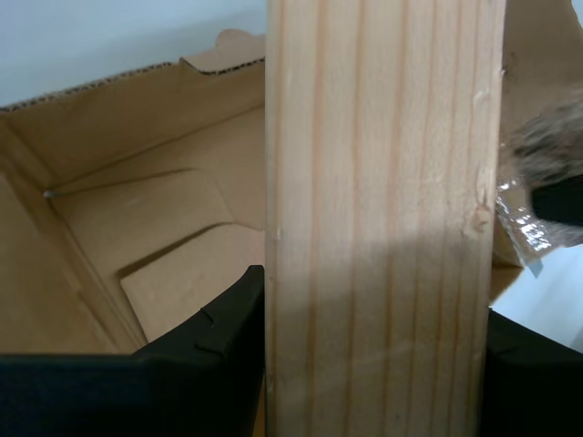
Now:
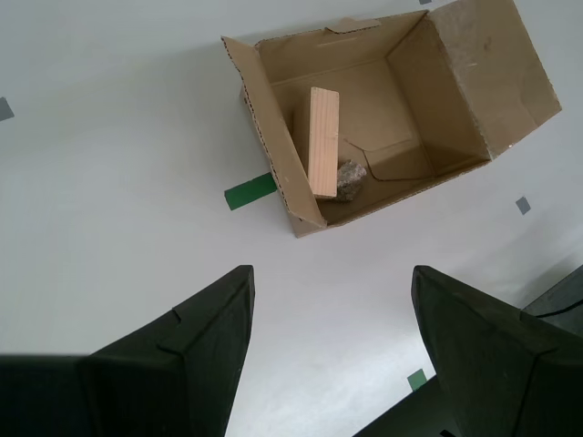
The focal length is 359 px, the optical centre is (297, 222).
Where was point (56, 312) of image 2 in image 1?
out of view
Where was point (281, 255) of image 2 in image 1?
out of view
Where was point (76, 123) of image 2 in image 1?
out of view
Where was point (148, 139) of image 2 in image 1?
out of view
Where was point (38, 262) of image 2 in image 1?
out of view
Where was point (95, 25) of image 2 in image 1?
out of view
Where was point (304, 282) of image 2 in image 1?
out of view
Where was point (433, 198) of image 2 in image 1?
hidden
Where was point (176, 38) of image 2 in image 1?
out of view
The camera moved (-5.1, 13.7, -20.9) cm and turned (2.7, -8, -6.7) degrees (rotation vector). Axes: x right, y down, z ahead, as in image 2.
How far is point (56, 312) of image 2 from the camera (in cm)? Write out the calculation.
In image 1: out of view, so can't triangulate
Estimated depth ≈ 35.8 cm
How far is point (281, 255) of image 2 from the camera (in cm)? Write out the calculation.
In image 1: out of view, so can't triangulate
Estimated depth ≈ 43.2 cm
